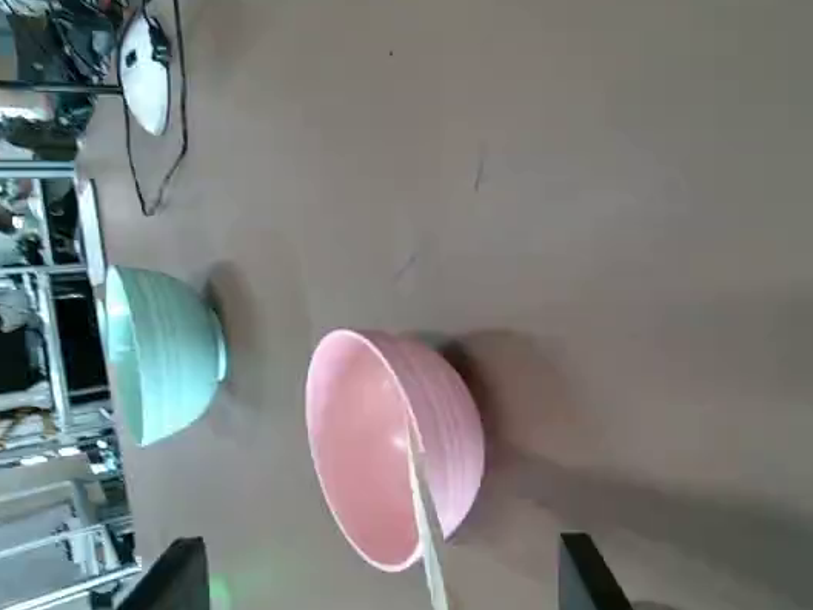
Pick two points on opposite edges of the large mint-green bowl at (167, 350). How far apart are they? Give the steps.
Physical size: about 16.8 cm
Opposite edges: (150, 271), (182, 429)
Size in pixels = sqrt((182 - 150)^2 + (429 - 271)^2) = 161 px
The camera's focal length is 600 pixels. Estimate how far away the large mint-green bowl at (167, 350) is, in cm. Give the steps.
Depth = focal length * physical size / size in pixels = 600 * 16.8 / 161 = 62.6 cm
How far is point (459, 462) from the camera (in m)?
0.260
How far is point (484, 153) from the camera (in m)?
0.274
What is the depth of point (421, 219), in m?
0.322
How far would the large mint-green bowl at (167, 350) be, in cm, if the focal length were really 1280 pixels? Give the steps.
Depth = focal length * physical size / size in pixels = 1280 * 16.8 / 161 = 133.6 cm
